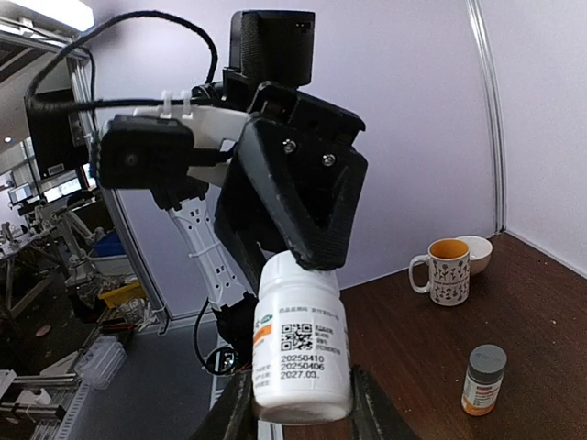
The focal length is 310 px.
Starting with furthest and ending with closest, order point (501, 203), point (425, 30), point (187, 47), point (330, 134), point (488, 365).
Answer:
point (501, 203) → point (425, 30) → point (187, 47) → point (488, 365) → point (330, 134)

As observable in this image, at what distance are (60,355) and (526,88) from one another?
312.6 cm

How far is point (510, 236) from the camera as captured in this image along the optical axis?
2.442ft

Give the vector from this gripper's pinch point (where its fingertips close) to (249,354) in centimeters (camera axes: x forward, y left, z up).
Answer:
(46.5, 9.4, -20.9)

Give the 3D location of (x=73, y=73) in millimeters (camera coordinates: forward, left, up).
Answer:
(540, 522, 335)

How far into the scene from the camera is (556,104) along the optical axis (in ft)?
1.636

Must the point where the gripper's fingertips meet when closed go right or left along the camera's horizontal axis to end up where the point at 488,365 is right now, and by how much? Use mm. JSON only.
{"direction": "right", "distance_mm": 237}

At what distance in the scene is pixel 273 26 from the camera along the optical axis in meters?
0.183

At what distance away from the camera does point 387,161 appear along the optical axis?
733 millimetres

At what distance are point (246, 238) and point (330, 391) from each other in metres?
0.096

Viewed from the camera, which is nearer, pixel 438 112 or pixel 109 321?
pixel 438 112

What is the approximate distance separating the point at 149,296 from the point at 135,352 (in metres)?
0.153

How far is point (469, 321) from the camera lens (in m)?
0.523

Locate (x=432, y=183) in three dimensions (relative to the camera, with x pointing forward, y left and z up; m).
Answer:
(0.767, -0.354, 0.090)

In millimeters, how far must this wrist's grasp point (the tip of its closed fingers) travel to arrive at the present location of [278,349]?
21

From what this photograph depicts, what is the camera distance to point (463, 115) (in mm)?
723

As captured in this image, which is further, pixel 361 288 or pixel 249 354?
pixel 361 288

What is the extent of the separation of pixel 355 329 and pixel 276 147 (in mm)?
548

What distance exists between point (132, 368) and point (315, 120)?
2.370 feet

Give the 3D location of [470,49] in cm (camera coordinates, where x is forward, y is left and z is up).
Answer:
(66.6, -46.4, 45.6)

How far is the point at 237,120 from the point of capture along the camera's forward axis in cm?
16.5

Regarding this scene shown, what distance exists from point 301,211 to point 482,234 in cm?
91.9

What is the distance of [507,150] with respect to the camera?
2.366 ft

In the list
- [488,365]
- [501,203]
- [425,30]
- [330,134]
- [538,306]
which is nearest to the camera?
[330,134]

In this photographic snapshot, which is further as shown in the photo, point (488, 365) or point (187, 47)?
point (187, 47)

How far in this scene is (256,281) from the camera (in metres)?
0.135

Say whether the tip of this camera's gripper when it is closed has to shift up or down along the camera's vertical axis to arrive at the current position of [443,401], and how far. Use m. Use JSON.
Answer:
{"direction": "down", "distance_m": 0.227}
